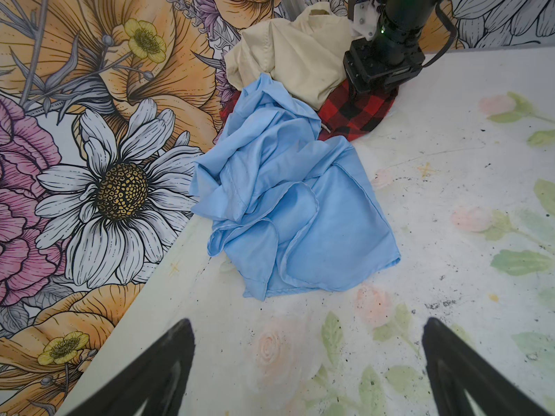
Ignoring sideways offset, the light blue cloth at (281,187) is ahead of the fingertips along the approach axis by 11.0 in.
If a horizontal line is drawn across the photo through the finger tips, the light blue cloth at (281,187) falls above it.
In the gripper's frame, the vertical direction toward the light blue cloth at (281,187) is down.
